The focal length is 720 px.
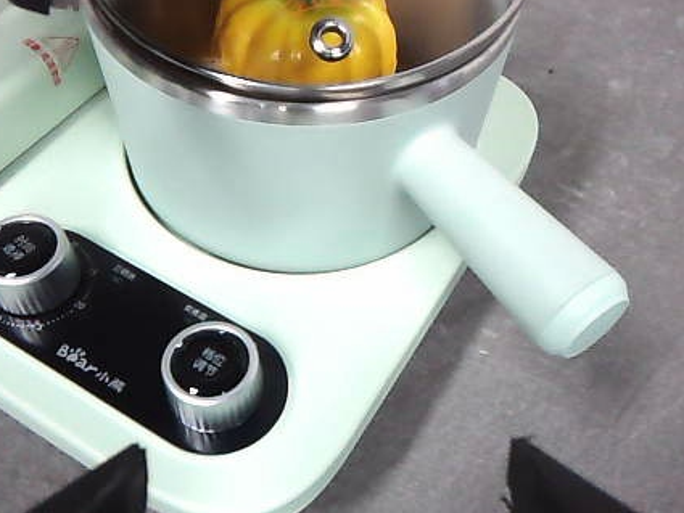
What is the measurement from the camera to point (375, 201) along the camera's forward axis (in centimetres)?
26.1

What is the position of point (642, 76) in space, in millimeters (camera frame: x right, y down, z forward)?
(186, -111, 461)

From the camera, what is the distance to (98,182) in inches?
12.25

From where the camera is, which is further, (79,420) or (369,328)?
(369,328)

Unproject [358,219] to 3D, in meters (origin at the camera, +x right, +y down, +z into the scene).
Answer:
(0.006, -0.014, 0.268)

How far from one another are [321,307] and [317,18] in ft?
0.393

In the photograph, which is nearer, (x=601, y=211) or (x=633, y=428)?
(x=633, y=428)

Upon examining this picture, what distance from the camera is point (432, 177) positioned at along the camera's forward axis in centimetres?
24.2

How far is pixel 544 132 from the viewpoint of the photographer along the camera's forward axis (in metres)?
0.427

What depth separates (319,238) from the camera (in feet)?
0.896

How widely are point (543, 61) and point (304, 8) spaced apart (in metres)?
0.214

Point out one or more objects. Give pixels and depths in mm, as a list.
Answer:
- pumpkin (304, 21): 302 mm

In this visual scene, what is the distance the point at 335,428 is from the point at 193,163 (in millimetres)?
105

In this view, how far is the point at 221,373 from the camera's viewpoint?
24.0 cm

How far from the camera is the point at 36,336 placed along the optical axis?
263 millimetres

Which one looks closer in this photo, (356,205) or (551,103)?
(356,205)

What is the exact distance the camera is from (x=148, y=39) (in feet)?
0.734

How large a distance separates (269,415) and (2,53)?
0.617ft
